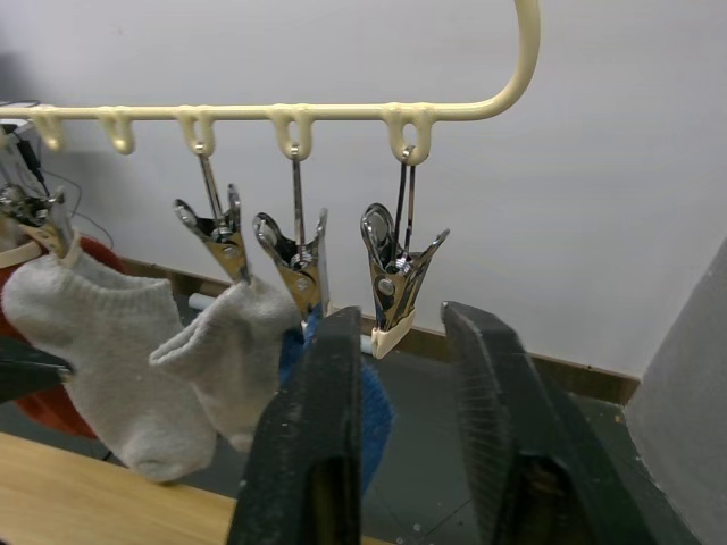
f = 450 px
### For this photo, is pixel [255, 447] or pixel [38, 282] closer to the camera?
Pixel [255, 447].

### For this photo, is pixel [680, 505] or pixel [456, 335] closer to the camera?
Pixel [456, 335].

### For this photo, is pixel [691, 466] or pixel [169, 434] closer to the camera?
Pixel [169, 434].

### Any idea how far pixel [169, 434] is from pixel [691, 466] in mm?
990 mm.

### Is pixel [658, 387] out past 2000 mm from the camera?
Nope.

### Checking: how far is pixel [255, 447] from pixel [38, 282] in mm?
242 mm.

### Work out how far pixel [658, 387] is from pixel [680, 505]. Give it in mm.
240 mm.

